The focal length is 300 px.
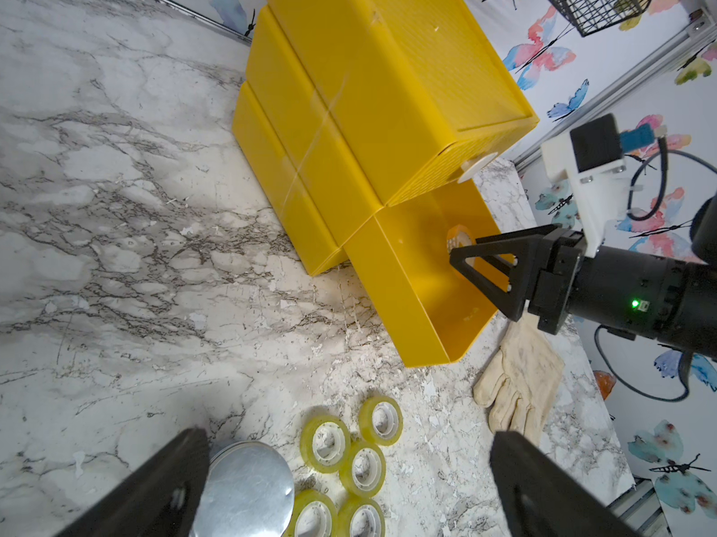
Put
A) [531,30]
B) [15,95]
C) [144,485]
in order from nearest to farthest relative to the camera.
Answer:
1. [144,485]
2. [15,95]
3. [531,30]

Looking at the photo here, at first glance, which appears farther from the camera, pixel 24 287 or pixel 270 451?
pixel 24 287

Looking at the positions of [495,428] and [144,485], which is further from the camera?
[495,428]

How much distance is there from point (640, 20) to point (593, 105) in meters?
0.17

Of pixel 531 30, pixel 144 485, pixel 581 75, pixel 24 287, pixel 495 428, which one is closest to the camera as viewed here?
pixel 144 485

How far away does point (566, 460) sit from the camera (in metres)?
0.49

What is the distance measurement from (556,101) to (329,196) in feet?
2.40

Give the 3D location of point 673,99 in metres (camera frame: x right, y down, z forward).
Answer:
(0.642, -0.325, 0.643)

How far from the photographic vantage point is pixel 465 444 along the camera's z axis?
0.40 m

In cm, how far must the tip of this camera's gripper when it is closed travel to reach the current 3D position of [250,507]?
14.2

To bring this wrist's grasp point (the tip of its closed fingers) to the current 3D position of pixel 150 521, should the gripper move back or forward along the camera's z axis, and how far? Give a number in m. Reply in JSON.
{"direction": "back", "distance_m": 0.026}

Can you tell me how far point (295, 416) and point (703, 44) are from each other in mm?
963

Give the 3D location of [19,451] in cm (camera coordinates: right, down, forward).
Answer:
(-23.1, 11.7, 19.4)

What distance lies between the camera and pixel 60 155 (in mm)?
270

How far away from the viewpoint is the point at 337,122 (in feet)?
0.81

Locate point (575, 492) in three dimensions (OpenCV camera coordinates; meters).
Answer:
(0.048, 0.047, 0.067)

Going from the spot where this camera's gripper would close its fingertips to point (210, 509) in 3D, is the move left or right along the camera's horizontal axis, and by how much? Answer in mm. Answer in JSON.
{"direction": "left", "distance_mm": 85}

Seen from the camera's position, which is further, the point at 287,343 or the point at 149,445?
the point at 287,343

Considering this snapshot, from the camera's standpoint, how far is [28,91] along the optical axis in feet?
0.90

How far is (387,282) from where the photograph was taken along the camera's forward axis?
0.28 metres

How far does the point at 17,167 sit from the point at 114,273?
0.375 ft

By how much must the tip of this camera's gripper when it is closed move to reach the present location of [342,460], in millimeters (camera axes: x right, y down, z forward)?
(-13, 124, 197)

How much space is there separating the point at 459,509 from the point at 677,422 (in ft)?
1.78

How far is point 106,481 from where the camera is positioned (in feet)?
0.69

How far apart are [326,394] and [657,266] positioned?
0.29 meters

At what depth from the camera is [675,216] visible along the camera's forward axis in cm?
62.4

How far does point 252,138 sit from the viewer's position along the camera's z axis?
1.118 ft
